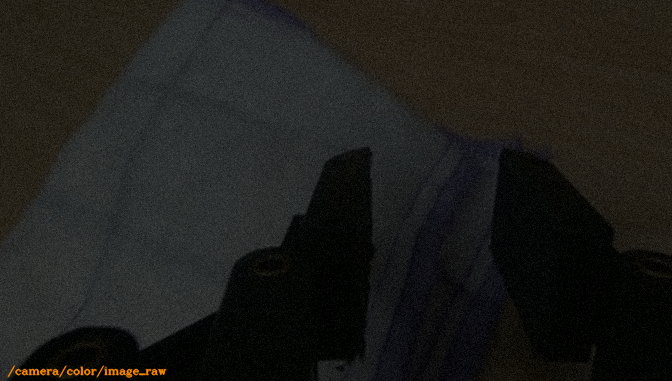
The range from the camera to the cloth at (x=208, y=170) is 17.0 centimeters.
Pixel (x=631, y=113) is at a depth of 13.8 centimeters.
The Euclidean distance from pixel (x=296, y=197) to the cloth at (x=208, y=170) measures 3.6 centimeters.
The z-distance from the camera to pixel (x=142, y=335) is 13.7 centimeters.
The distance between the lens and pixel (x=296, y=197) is 15.5 centimeters.
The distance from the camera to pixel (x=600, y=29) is 15.7 centimeters.
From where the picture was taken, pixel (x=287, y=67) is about 18.7 centimeters away.
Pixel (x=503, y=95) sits 15.3 centimeters from the camera.
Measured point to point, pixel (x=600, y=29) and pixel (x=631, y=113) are 3.8 centimeters apart.
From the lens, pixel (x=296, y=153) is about 16.4 centimeters away.
